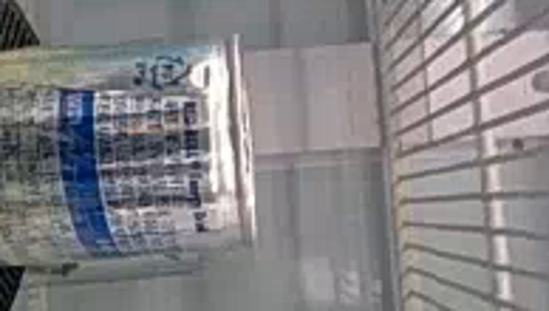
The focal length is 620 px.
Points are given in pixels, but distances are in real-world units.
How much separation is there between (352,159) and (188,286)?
16.2 cm

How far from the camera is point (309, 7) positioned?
0.505 metres

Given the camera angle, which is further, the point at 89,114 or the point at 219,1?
the point at 219,1

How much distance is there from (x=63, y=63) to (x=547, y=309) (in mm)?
456

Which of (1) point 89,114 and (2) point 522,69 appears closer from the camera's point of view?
(1) point 89,114

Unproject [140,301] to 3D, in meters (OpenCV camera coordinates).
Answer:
(-0.105, 0.113, 0.470)

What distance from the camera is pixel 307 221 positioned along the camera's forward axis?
48.4cm

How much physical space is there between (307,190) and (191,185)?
36.3 centimetres

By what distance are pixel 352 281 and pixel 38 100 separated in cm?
38.7

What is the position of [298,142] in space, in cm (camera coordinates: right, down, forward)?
(1.7, -1.0, 47.9)

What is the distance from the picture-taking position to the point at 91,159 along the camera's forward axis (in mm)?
125

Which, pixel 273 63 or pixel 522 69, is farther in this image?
pixel 273 63

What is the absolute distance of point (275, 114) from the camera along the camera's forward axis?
1.581ft

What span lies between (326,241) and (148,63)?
1.206ft

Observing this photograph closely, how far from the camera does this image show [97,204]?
0.126 meters

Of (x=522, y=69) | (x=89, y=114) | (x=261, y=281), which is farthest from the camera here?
(x=261, y=281)

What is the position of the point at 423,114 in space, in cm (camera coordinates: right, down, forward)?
(10.3, -2.9, 44.1)

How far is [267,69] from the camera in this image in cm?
48.4

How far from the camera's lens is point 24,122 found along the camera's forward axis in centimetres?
12.7

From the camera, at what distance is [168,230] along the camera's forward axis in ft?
0.421

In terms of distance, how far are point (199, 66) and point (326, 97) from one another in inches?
14.06

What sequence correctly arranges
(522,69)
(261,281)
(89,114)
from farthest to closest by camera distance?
1. (261,281)
2. (522,69)
3. (89,114)

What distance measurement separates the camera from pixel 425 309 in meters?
0.461
